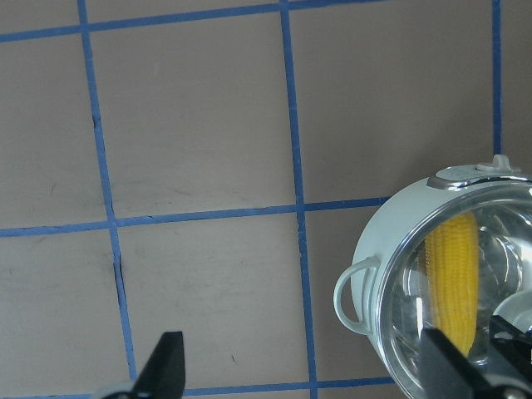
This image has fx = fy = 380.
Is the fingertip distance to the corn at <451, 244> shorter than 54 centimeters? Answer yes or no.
yes
